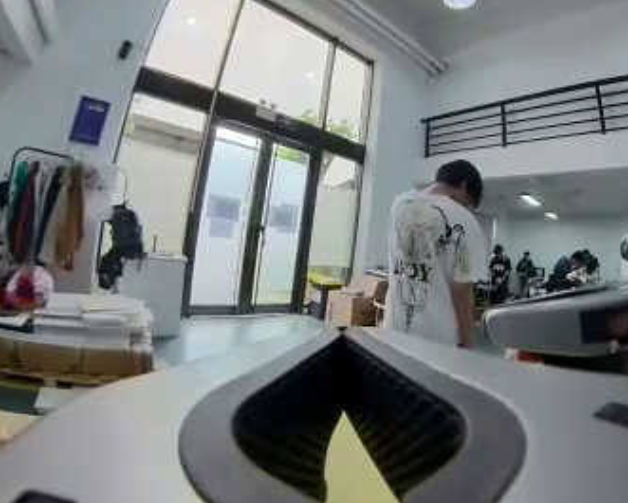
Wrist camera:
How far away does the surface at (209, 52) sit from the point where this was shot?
Its depth is about 293.7 centimeters.
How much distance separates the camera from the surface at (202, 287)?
340.3 centimeters or so.
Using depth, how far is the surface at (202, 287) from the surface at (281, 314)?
approx 118.6 centimeters
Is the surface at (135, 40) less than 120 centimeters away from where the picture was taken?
nope
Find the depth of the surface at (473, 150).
Roughly 421.4 centimeters from the viewpoint.
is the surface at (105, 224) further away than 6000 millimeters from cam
nope
